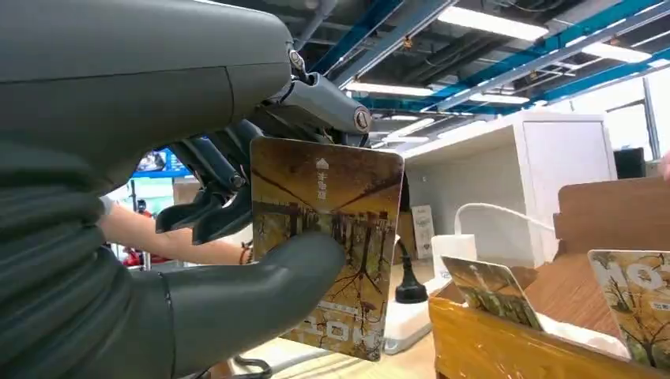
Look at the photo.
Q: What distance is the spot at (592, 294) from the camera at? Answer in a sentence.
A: The spot at (592, 294) sits 25.4 centimetres from the camera.
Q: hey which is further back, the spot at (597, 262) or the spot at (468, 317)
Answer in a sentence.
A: Of the spot at (597, 262) and the spot at (468, 317), the more distant from the viewpoint is the spot at (468, 317).
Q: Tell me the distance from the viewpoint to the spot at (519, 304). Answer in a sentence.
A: From where the picture was taken, the spot at (519, 304) is about 17.8 centimetres away.
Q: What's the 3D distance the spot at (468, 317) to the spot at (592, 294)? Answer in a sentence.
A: In the real scene, the spot at (468, 317) and the spot at (592, 294) are separated by 11.4 centimetres, point to point.
